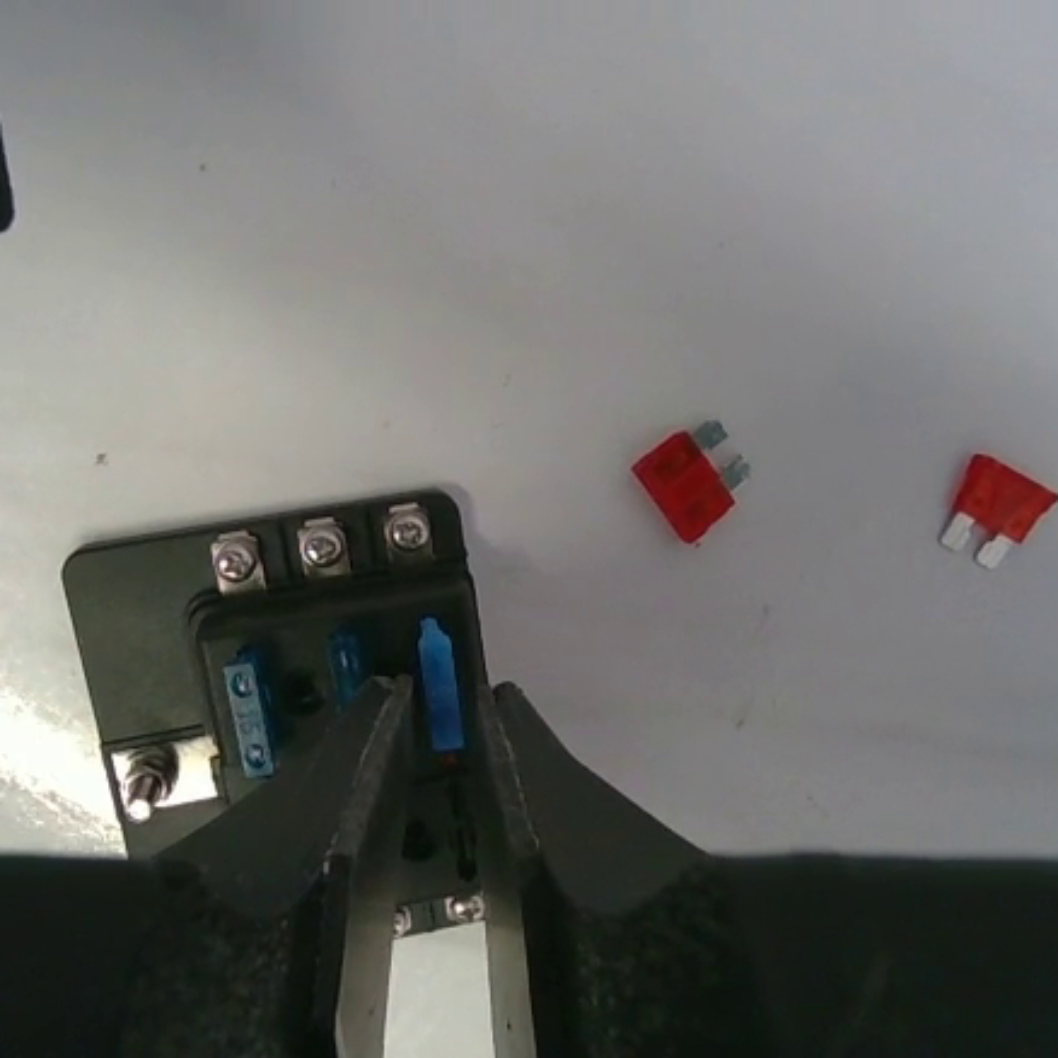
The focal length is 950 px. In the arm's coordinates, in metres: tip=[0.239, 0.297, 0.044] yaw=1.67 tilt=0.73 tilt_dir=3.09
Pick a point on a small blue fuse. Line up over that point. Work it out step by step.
Small blue fuse: pixel (438, 665)
Where the gripper would land: (418, 689)
Error right in the image ≈ 0.003 m
Error up in the image ≈ 0.005 m
Image right, in the arm's axes = (cos(yaw), sin(yaw)) = (cos(1.67), sin(1.67)) = (-0.099, 0.995)
Image up, in the arm's axes = (-sin(yaw), cos(yaw)) = (-0.995, -0.099)
Move = error right × image right + error up × image up = 0.003 × (-0.099, 0.995) + 0.005 × (-0.995, -0.099) = (-0.005, 0.002) m
Target = tip + move = (0.239, 0.297) + (-0.005, 0.002) = (0.234, 0.299) m
Distance to move = √((-0.005)² + 0.002²) = 0.005 m
Lined up before moving (within 0.02 m)? 0.005 < 0.02, so yes
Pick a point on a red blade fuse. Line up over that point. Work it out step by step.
Red blade fuse: pixel (1001, 501)
Where the gripper would land: (418, 689)
Error right in the image ≈ 0.120 m
Error up in the image ≈ 0.028 m
Image right, in the arm's axes = (cos(yaw), sin(yaw)) = (cos(1.67), sin(1.67)) = (-0.099, 0.995)
Image up, in the arm's axes = (-sin(yaw), cos(yaw)) = (-0.995, -0.099)
Move = error right × image right + error up × image up = 0.120 × (-0.099, 0.995) + 0.028 × (-0.995, -0.099) = (-0.040, 0.117) m
Target = tip + move = (0.239, 0.297) + (-0.040, 0.117) = (0.199, 0.414) m
Distance to move = √((-0.040)² + 0.117²) = 0.124 m
Lined up before moving (within 0.02 m)? 0.124 ≥ 0.02, so no
